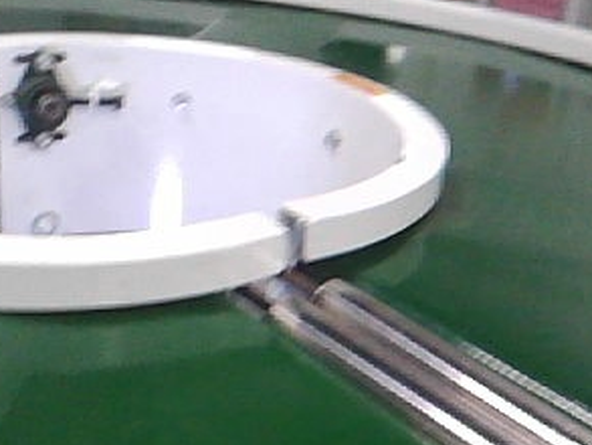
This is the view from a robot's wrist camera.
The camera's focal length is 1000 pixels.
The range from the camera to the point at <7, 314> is 624 millimetres.
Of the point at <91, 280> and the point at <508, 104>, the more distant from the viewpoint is the point at <508, 104>.
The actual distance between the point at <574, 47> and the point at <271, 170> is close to 574 millimetres.
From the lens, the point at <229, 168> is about 1170 millimetres away.
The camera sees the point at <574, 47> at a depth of 1467 millimetres.
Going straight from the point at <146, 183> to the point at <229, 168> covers 102 millimetres.
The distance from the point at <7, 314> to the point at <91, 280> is 56 millimetres.
